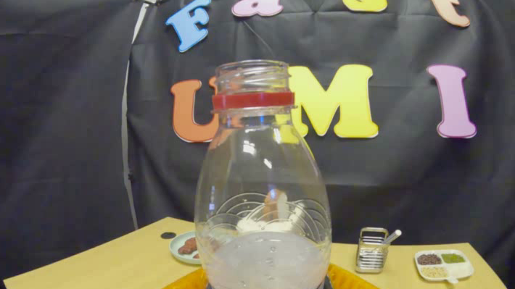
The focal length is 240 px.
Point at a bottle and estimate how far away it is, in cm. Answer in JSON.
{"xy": [262, 221], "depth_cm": 8.8}
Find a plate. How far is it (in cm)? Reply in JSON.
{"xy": [182, 237], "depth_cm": 72.7}
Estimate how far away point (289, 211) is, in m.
0.089
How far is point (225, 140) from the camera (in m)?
0.092
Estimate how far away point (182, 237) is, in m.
0.727
